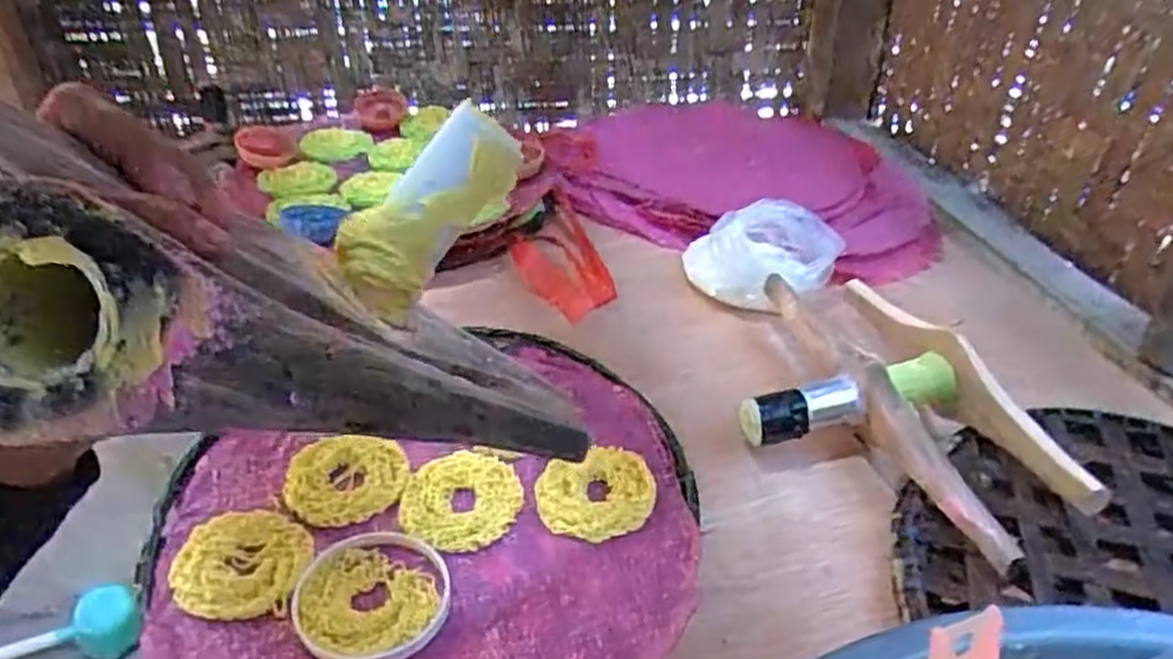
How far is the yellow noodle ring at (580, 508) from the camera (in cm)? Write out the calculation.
Opposite edges: (533, 494), (657, 494)
Physical size ≈ 8.4 cm
Size in the image = 657 - 533 = 124 px
Focal length ≈ 770 px
Depth = focal length * physical size / size in the image = 770 * 8.4 / 124 = 52.2 cm
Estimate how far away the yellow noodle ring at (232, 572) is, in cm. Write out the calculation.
Opposite edges: (171, 562), (310, 561)
Physical size ≈ 8.6 cm
Size in the image = sqrt((310 - 171)^2 + (562 - 561)^2) = 139 px
Depth = focal length * physical size / size in the image = 770 * 8.6 / 139 = 47.6 cm
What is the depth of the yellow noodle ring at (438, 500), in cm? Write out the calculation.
Opposite edges: (399, 501), (524, 501)
Physical size ≈ 8.4 cm
Size in the image = 524 - 399 = 125 px
Depth = focal length * physical size / size in the image = 770 * 8.4 / 125 = 51.7 cm
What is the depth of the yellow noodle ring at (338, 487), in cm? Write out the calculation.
Opposite edges: (283, 479), (407, 479)
Physical size ≈ 8.5 cm
Size in the image = 407 - 283 = 124 px
Depth = focal length * physical size / size in the image = 770 * 8.5 / 124 = 52.8 cm
